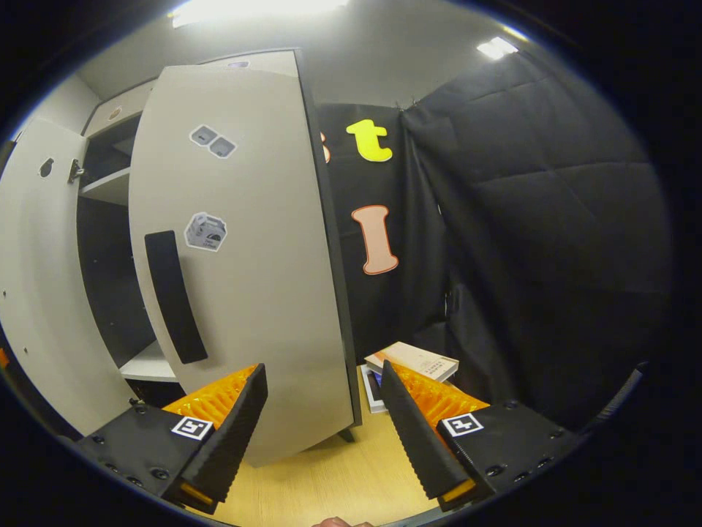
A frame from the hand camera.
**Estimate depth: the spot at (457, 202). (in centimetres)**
86.3 centimeters.

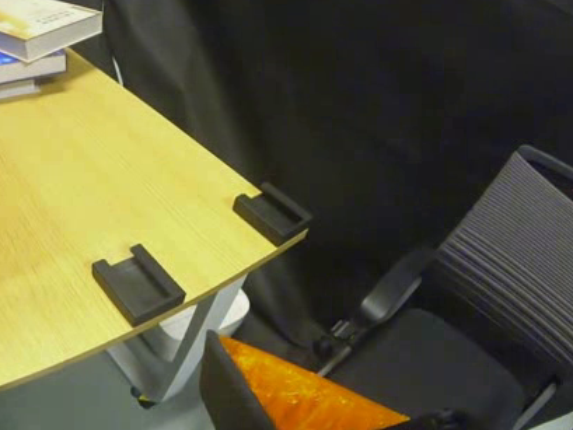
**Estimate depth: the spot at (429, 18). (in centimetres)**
63.1 centimeters.

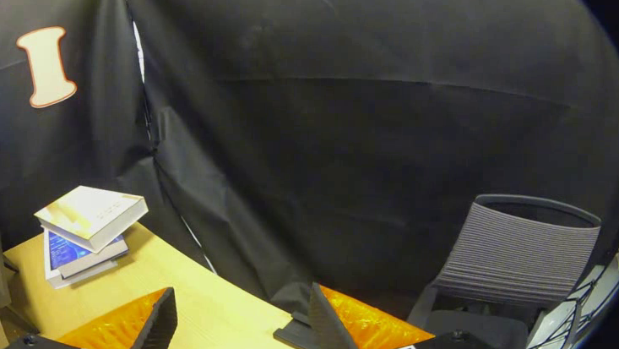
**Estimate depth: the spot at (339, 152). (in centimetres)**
58.9 centimeters.

